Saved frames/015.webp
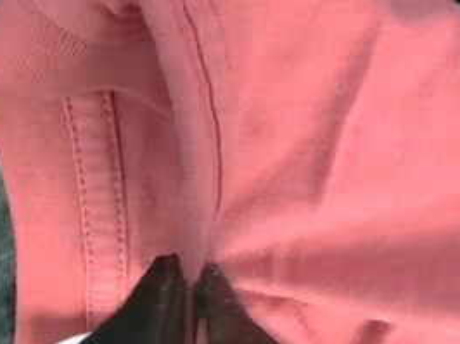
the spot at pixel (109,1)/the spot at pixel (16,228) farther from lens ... The spot at pixel (16,228).
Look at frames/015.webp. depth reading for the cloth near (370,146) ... 15.2 centimetres.
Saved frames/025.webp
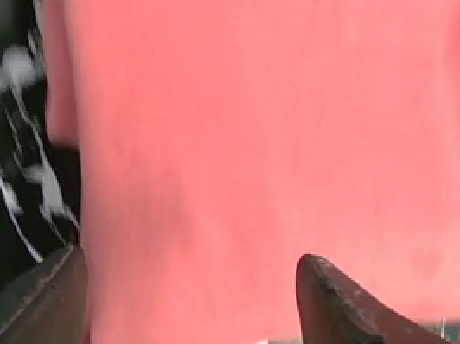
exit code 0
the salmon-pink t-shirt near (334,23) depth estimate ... 21.6 centimetres.
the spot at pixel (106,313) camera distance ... 18.4 centimetres.
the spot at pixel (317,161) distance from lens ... 21.1 centimetres.
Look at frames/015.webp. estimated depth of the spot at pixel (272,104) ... 14.5 centimetres.
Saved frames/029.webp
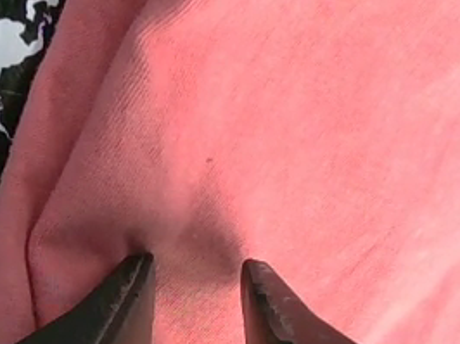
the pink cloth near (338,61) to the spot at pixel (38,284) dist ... 8.8 centimetres.
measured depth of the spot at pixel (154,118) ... 13.2 centimetres.
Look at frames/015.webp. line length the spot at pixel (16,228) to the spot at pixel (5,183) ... 1.2 centimetres.
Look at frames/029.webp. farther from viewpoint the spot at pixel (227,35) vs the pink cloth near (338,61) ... The pink cloth near (338,61).
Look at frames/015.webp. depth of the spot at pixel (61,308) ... 17.2 centimetres.
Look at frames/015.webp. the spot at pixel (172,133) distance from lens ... 15.2 centimetres.
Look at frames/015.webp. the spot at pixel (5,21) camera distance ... 13.7 centimetres.
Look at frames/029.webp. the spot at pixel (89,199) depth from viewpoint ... 13.1 centimetres.
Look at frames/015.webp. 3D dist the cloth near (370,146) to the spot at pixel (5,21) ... 8.3 centimetres.
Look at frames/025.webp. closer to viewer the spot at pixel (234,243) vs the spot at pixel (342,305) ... The spot at pixel (342,305).
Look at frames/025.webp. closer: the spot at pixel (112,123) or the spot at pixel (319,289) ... The spot at pixel (319,289).
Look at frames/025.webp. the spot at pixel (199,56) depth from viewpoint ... 19.2 centimetres.
